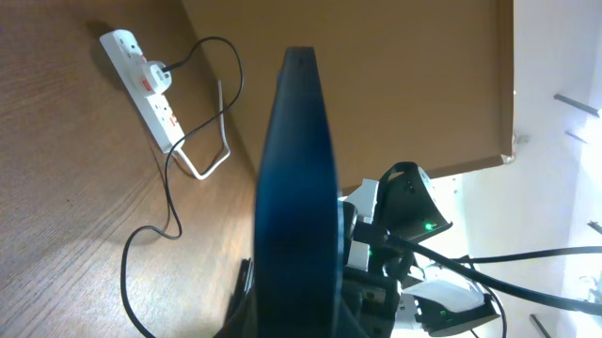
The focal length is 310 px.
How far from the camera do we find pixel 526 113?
2518mm

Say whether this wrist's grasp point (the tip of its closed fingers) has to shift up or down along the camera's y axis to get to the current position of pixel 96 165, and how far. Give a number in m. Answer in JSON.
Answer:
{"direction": "up", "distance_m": 0.039}

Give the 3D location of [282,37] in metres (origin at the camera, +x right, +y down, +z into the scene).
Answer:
(-0.051, -0.358, 0.821)

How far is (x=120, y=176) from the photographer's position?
0.431m

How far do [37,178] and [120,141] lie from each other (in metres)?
0.144

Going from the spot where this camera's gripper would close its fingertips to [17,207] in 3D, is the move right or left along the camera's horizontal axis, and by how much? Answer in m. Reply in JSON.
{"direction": "left", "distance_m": 0.271}

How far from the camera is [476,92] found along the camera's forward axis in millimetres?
850

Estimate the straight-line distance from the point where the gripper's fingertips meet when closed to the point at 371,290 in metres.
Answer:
0.142

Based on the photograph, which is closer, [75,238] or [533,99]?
[75,238]

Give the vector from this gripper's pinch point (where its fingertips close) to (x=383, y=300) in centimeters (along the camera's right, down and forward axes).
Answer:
(5.9, 5.9, 12.0)

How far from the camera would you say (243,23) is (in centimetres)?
81.4

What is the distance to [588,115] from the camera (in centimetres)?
247.1

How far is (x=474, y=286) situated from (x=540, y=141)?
2.874 m

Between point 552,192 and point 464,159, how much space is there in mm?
2597

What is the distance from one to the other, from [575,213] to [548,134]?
36.09 inches

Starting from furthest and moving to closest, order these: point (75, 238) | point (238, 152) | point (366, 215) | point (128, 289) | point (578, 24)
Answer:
point (578, 24)
point (238, 152)
point (128, 289)
point (75, 238)
point (366, 215)

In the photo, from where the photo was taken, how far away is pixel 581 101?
7.943ft

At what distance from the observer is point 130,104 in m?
0.489

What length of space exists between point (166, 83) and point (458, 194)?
301.5 cm

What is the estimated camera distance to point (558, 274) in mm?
3178

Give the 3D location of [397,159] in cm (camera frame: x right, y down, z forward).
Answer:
(30.9, -3.4, 98.6)

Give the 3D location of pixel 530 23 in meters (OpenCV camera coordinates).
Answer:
(1.676, -1.074, 2.207)

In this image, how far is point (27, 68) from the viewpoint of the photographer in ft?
1.105

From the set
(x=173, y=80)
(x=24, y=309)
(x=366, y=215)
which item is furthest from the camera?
(x=173, y=80)

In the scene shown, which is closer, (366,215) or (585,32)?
(366,215)

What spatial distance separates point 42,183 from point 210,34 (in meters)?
0.649

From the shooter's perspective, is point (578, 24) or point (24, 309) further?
point (578, 24)
